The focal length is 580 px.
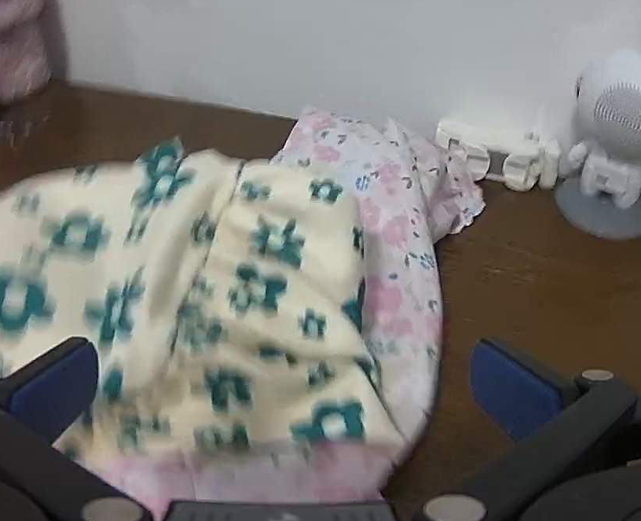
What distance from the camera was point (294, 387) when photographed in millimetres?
242

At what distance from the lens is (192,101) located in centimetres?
58.3

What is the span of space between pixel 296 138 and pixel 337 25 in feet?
0.572

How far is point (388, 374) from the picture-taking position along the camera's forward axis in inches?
10.33

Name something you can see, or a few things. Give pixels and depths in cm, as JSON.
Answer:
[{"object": "cream garment", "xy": [146, 290], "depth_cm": 23.1}]

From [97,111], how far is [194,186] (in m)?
0.386

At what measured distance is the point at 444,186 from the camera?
0.373 metres

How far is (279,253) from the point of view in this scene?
0.256 meters

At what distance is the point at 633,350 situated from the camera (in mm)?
313

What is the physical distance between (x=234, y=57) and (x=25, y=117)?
243 millimetres

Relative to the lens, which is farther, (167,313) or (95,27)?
(95,27)

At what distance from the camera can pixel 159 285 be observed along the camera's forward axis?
0.766ft

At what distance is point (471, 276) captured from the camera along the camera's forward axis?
37.0 centimetres

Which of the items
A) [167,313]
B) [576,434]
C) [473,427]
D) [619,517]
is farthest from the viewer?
[473,427]

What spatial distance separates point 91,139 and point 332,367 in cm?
39.6

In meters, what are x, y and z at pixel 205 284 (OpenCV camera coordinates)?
(-0.048, 0.010, 0.244)

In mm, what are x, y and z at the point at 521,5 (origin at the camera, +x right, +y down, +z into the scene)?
(161, -197, 414)

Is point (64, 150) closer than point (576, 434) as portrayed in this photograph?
No
